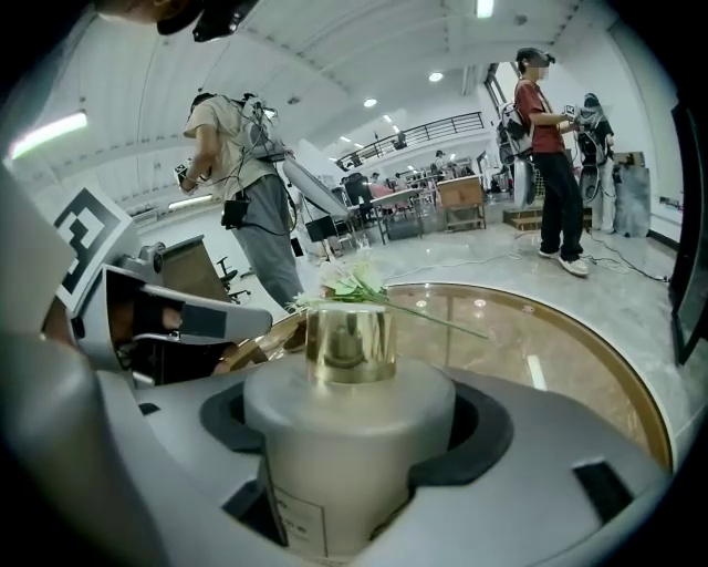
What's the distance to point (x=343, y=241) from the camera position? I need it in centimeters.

330.6 centimeters

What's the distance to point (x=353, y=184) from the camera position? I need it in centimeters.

310.3 centimeters

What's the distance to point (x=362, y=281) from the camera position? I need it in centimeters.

28.6 centimeters

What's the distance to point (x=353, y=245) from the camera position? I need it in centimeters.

323.9 centimeters

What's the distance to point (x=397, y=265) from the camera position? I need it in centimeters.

168.8 centimeters

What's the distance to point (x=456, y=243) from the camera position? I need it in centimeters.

176.6 centimeters

